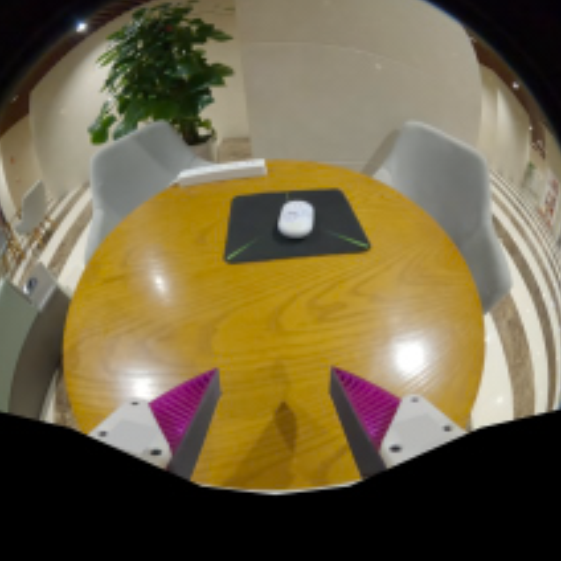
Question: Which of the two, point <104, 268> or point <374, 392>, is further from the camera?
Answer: point <104, 268>

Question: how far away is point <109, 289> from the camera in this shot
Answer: about 35.0 cm

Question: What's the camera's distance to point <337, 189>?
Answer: about 49.5 cm

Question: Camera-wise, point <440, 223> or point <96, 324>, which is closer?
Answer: point <96, 324>

